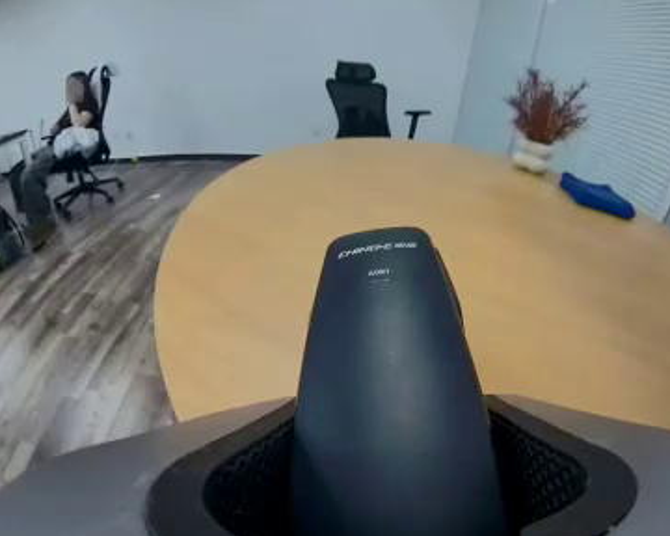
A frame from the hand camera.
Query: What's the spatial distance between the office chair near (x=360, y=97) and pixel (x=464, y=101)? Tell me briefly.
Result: Going straight from the office chair near (x=360, y=97) to pixel (x=464, y=101) covers 0.92 m.
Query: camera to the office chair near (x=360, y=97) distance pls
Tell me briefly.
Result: The depth of the office chair near (x=360, y=97) is 1.93 m.
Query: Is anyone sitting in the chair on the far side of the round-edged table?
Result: No, that chair is empty.
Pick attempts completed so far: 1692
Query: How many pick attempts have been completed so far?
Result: 1692 pick attempts
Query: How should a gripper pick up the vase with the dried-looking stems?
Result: Grip the pale vase gently around its body and keep it upright, without squeezing the delicate stems.
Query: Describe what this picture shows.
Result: An office-like room with a large light wood table holding a vase of reddish stems and a blue object, an empty black chair behind it, and a person seated in another chair on the left, seen from behind a dark gripper device.
